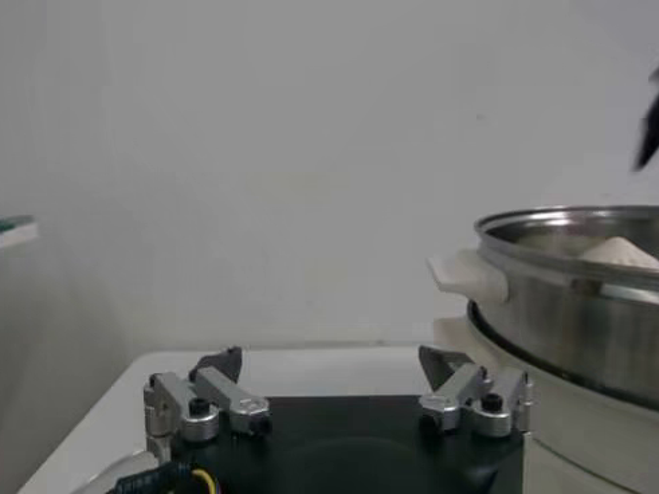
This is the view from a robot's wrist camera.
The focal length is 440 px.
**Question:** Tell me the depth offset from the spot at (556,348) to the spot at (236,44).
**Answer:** 0.318 m

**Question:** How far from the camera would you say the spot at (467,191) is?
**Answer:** 0.630 m

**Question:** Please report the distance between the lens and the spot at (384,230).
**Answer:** 0.637 m

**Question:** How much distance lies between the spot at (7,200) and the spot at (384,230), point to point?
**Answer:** 0.548 m

